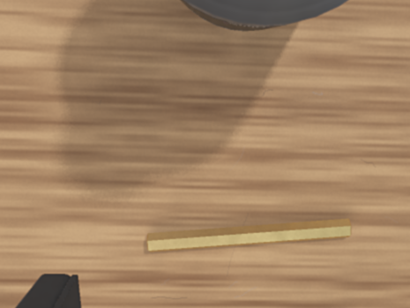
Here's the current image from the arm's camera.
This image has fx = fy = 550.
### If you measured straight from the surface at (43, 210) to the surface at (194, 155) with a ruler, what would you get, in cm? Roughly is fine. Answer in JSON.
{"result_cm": 6}

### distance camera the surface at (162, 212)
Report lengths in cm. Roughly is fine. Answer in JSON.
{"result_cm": 22}

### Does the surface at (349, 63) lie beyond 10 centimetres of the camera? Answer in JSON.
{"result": true}

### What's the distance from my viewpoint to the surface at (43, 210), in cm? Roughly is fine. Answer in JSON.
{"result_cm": 22}

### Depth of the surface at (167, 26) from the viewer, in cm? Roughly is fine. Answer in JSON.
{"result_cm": 21}

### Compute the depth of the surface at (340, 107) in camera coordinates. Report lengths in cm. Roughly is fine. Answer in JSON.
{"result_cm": 21}

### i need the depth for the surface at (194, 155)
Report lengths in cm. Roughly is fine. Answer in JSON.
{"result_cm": 21}

